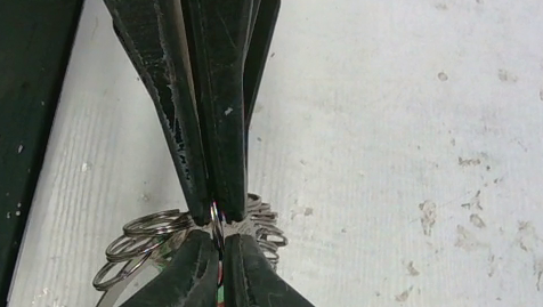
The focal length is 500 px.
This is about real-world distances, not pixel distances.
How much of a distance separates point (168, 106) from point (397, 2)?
286 millimetres

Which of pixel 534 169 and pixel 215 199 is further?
pixel 534 169

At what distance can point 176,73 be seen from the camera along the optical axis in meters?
0.114

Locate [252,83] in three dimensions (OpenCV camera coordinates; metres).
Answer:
(-0.006, -0.020, 0.149)

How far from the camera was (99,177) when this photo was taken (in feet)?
0.881

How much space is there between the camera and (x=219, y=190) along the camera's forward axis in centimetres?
12.6

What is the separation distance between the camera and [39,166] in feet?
0.866

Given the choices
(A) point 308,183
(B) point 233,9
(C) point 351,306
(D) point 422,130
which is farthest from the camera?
(D) point 422,130

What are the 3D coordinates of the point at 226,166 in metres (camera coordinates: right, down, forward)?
(-0.011, 0.003, 0.123)

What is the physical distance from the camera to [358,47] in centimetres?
34.1

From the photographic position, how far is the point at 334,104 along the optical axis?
32.0 cm

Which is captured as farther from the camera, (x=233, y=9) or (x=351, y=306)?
(x=351, y=306)

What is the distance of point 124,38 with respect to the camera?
0.112m

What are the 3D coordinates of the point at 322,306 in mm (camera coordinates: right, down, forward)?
(27, 84, 269)

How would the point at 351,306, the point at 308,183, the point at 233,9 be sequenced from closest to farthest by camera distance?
1. the point at 233,9
2. the point at 351,306
3. the point at 308,183

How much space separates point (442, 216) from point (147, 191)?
0.176 metres

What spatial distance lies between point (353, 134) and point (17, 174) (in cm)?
19.7

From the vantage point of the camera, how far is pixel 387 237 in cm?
29.3

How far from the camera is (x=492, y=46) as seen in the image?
1.202 ft

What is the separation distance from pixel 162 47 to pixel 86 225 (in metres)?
0.175

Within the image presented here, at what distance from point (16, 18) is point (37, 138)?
0.261 ft

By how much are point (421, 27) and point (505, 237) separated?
0.152 metres

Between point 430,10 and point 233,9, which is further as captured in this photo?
point 430,10
